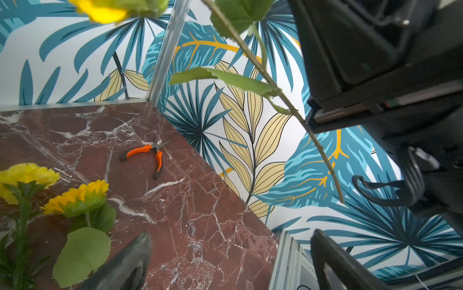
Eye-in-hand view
lateral delta fingertips to the big green leaf at <84, 254> left 23.3cm
Teleop check — nudging the hand 4cm forward, would it still be short of the big green leaf at <84, 254>? Return a boolean. true
For the big green leaf at <84, 254>, give the up-or-down offset from the gripper's boresight in the wrist image. down 17.4cm
